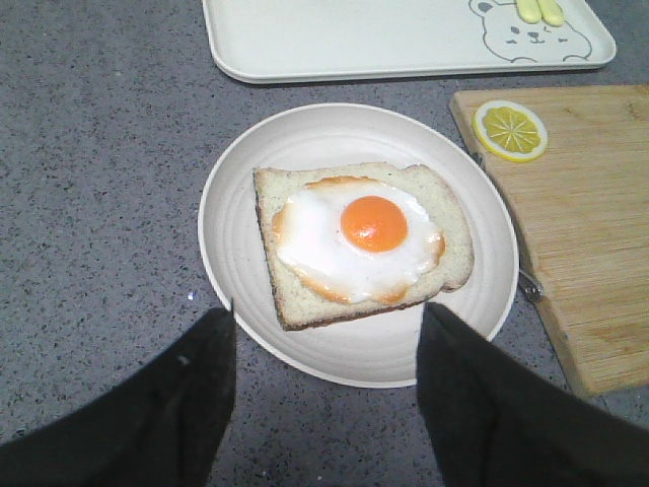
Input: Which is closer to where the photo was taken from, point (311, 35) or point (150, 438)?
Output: Point (150, 438).
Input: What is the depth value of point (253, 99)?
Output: Around 37.9 cm.
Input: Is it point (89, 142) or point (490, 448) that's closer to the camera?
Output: Point (490, 448).
